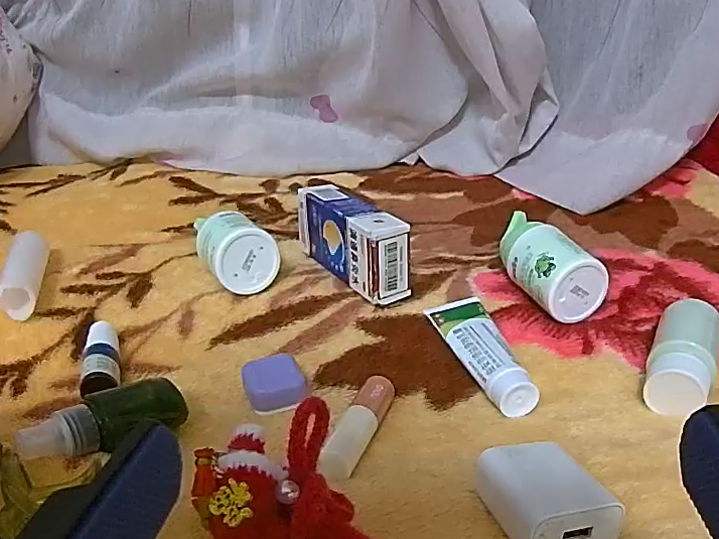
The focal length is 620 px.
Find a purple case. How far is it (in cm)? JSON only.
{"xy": [275, 384], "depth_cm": 30.7}
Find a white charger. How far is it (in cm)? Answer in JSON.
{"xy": [549, 502], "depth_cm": 20.2}
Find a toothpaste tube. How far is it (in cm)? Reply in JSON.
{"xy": [480, 359], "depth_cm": 33.4}
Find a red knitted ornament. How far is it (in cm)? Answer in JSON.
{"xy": [282, 535], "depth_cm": 15.8}
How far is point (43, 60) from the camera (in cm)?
66.4
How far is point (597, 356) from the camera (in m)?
0.360
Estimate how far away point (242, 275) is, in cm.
40.0
